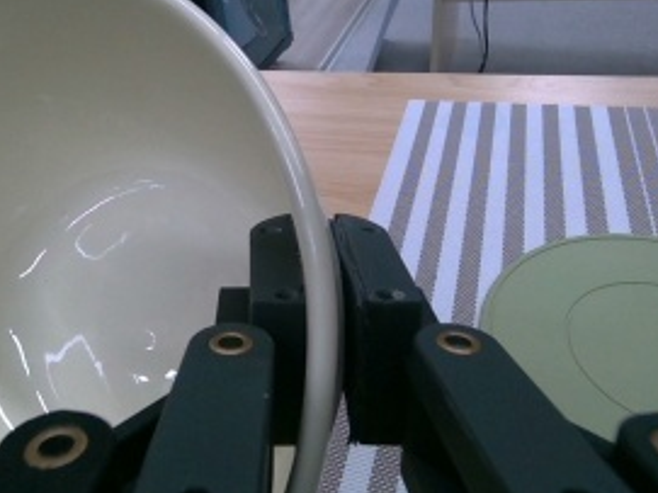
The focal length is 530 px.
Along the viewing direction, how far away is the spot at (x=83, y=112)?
Approximately 15.1 centimetres.
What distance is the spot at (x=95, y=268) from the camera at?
About 16.2 centimetres from the camera.
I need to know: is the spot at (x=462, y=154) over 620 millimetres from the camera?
no
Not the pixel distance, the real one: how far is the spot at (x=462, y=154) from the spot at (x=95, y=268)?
About 29.8 centimetres.
